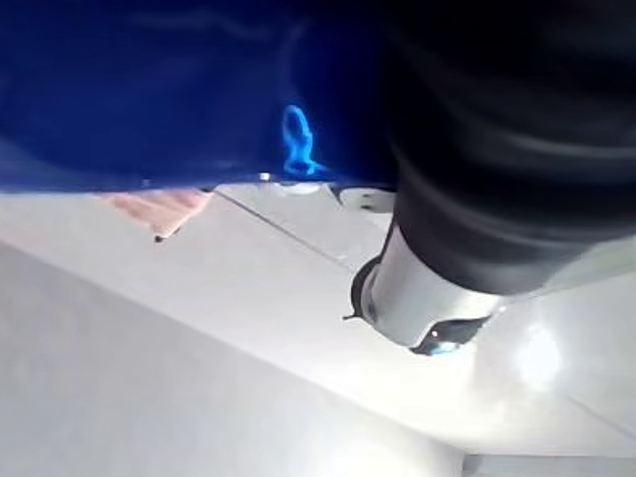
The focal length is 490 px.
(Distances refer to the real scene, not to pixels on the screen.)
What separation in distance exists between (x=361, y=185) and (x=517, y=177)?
27 mm

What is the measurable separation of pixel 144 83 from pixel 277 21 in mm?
20

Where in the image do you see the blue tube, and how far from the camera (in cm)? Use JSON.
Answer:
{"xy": [73, 71], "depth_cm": 6.3}

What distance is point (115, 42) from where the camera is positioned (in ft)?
0.21

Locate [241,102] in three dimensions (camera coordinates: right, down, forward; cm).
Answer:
(-1.1, -2.0, 7.1)

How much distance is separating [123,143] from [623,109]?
0.211 ft

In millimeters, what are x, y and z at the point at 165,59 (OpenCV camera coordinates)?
(-20, -24, 66)

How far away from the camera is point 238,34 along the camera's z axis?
0.216ft

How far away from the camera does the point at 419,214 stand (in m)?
0.07

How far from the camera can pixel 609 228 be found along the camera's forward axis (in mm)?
64

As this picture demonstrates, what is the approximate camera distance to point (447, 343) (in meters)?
0.12

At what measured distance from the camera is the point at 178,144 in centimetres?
7.3

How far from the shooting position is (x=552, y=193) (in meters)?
0.06

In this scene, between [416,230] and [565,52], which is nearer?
[565,52]

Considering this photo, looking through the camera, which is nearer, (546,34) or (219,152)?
(546,34)

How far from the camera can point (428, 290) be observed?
8.3 centimetres
